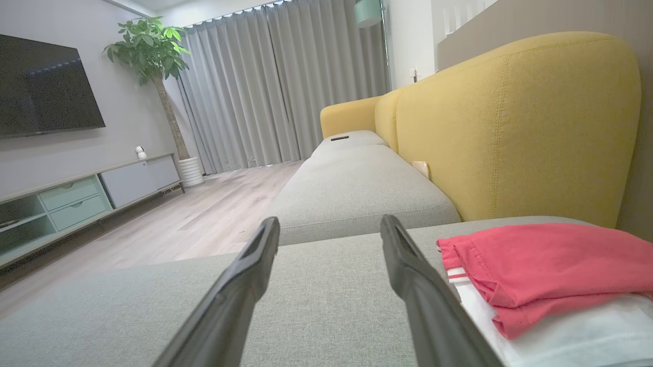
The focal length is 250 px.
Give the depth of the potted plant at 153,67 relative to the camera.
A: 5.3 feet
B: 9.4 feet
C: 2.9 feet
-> B
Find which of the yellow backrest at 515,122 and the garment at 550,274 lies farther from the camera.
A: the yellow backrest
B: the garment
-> A
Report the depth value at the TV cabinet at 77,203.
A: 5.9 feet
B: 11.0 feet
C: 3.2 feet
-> A
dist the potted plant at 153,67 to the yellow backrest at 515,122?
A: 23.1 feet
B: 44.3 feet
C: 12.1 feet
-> C
